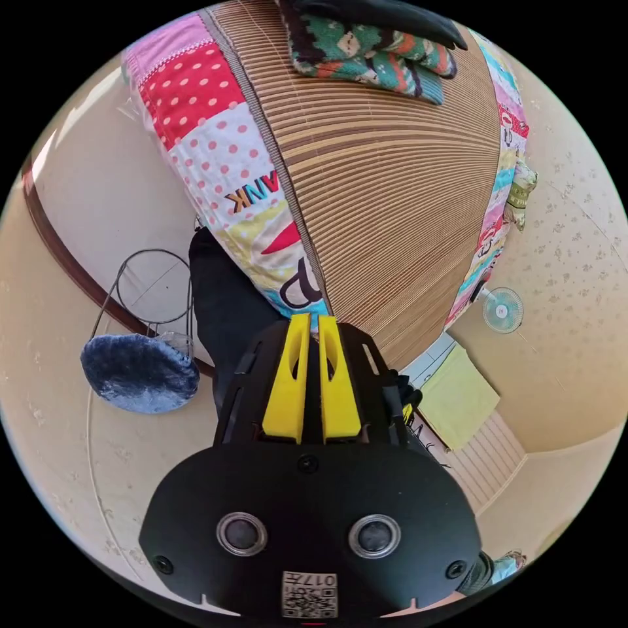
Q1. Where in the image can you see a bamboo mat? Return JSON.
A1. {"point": [392, 196]}

